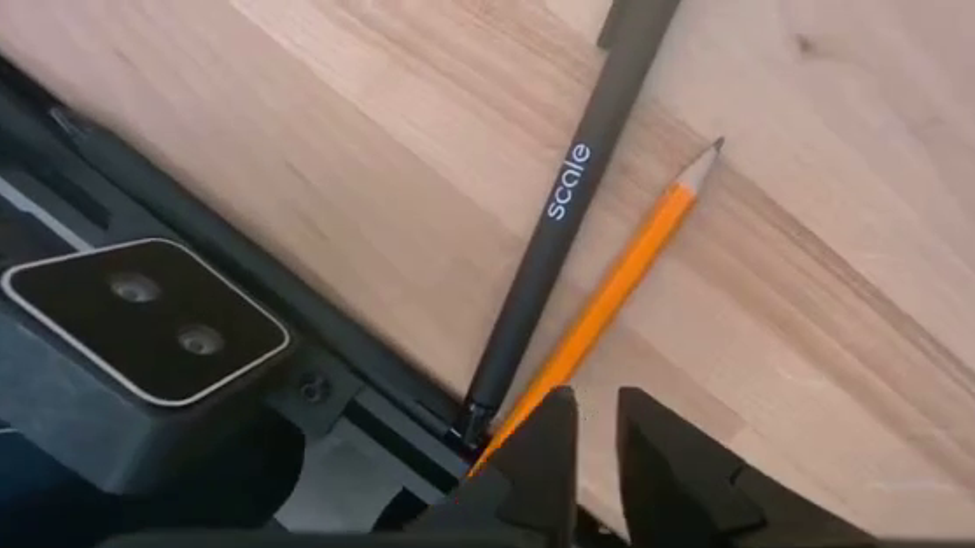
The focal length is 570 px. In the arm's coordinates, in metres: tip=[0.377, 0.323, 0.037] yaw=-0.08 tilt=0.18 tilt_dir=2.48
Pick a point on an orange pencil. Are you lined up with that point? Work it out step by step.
Orange pencil: at (622, 272)
Where the gripper would land: (604, 346)
Gap right in the image: about 0.003 m
Gap up in the image: about 0.020 m
Image right, in the arm's axes = (cos(yaw), sin(yaw)) = (cos(-0.08), sin(-0.08)) = (0.997, -0.080)
Image up, in the arm's axes = (-sin(yaw), cos(yaw)) = (0.080, 0.997)
Move = gap right * image right + gap up * image up = 0.003 * (0.997, -0.080) + 0.020 * (0.080, 0.997) = (0.005, 0.020) m
New position = tip + move = (0.377, 0.323) + (0.005, 0.020) = (0.382, 0.343) m
Distance to move = sqrt(0.005^2 + 0.020^2) = 0.021 m
Lined up (within 0.02 m)? 0.021 >= 0.02, so no
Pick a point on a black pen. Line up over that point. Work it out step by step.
Black pen: at (561, 228)
Where the gripper would land: (604, 346)
Gap right in the image: about -0.012 m
Gap up in the image: about 0.031 m
Image right, in the arm's axes = (cos(yaw), sin(yaw)) = (cos(-0.08), sin(-0.08)) = (0.997, -0.080)
Image up, in the arm's axes = (-sin(yaw), cos(yaw)) = (0.080, 0.997)
Move = gap right * image right + gap up * image up = -0.012 * (0.997, -0.080) + 0.031 * (0.080, 0.997) = (-0.009, 0.032) m
New position = tip + move = (0.377, 0.323) + (-0.009, 0.032) = (0.368, 0.355) m
Distance to move = sqrt((-0.009)^2 + 0.032^2) = 0.033 m
Lined up to begin with (within 0.02 m)? 0.033 >= 0.02, so no
